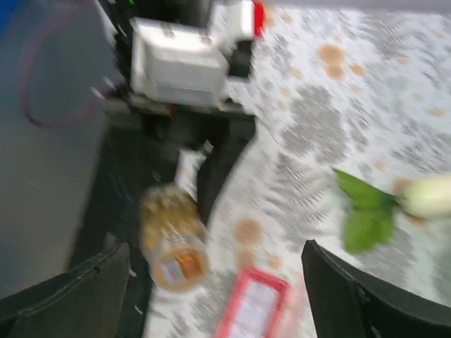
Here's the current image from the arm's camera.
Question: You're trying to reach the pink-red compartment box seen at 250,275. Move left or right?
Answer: right

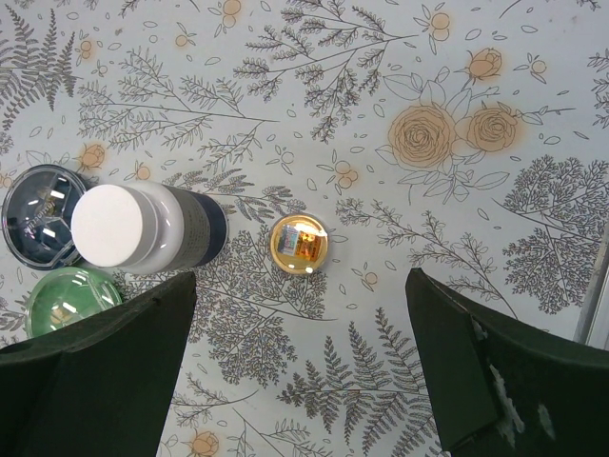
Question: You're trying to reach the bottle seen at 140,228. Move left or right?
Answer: left

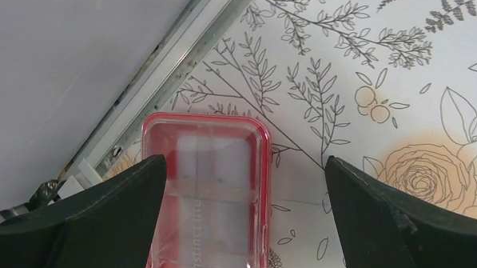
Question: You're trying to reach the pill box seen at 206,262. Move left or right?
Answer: left

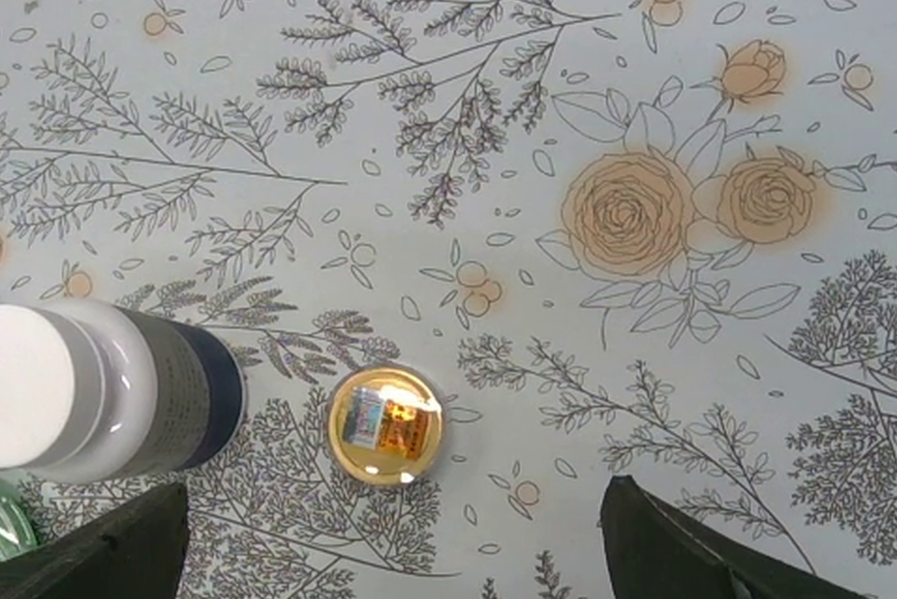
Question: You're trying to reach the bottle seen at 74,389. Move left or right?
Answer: left

